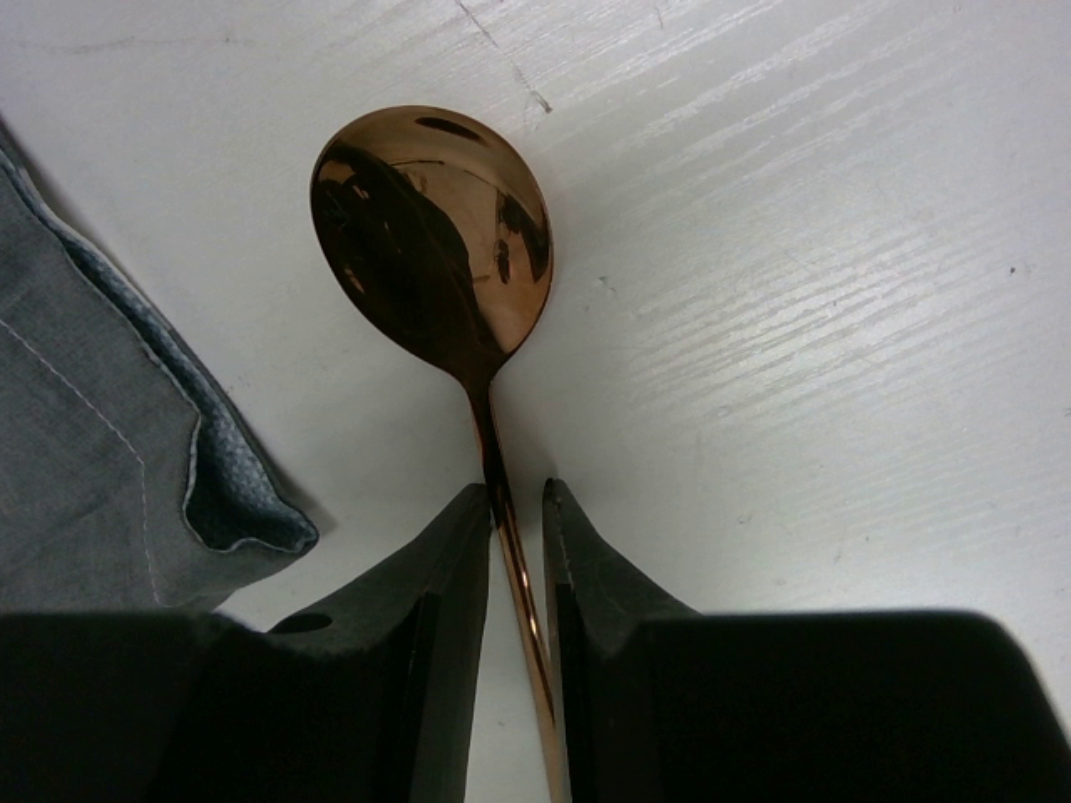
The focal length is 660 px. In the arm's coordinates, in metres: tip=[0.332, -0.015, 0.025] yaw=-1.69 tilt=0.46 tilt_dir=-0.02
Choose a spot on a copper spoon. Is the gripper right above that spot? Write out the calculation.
Copper spoon: pixel (429, 213)
Where the gripper would land: (516, 488)
Offset right in the image ≈ -0.013 m
Offset up in the image ≈ 0.062 m
Image right, in the arm's axes = (cos(yaw), sin(yaw)) = (cos(-1.69), sin(-1.69)) = (-0.119, -0.993)
Image up, in the arm's axes = (-sin(yaw), cos(yaw)) = (0.993, -0.119)
Move = offset right × image right + offset up × image up = -0.013 × (-0.119, -0.993) + 0.062 × (0.993, -0.119) = (0.063, 0.006) m
Goal = tip + move = (0.332, -0.015) + (0.063, 0.006) = (0.395, -0.009) m
Distance to move = √(0.063² + 0.006²) = 0.063 m
Lined up (within 0.02 m)? 0.063 ≥ 0.02, so no
